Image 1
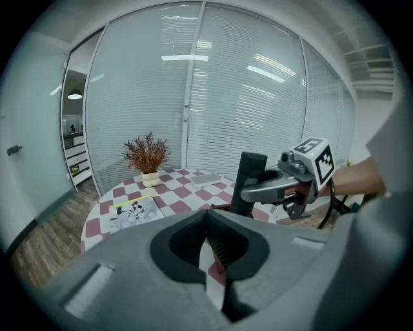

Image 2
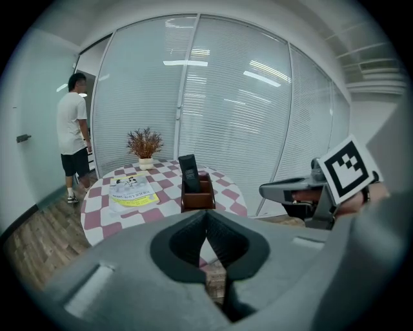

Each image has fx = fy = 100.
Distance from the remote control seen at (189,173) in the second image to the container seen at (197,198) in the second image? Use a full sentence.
Measured point to point, the container seen at (197,198) in the second image and the remote control seen at (189,173) in the second image are 87 millimetres apart.
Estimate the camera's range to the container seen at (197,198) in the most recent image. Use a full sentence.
The container seen at (197,198) in the most recent image is at a depth of 304 millimetres.
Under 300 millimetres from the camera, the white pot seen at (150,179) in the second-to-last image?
No.
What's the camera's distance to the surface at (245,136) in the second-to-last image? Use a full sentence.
The surface at (245,136) in the second-to-last image is at a depth of 703 millimetres.
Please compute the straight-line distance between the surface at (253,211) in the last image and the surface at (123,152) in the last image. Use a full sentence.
From the surface at (253,211) in the last image to the surface at (123,152) in the last image it is 1690 millimetres.
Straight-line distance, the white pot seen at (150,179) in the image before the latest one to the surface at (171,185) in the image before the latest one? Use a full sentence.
From the white pot seen at (150,179) in the image before the latest one to the surface at (171,185) in the image before the latest one it is 117 millimetres.
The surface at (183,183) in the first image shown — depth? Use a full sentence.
The camera sees the surface at (183,183) in the first image shown at a depth of 557 millimetres.
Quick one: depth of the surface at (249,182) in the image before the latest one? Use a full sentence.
The z-distance from the camera to the surface at (249,182) in the image before the latest one is 162 millimetres.
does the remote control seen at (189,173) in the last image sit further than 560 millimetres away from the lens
No.
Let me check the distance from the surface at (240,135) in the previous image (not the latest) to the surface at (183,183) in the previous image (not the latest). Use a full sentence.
A straight line from the surface at (240,135) in the previous image (not the latest) to the surface at (183,183) in the previous image (not the latest) would be 530 millimetres long.
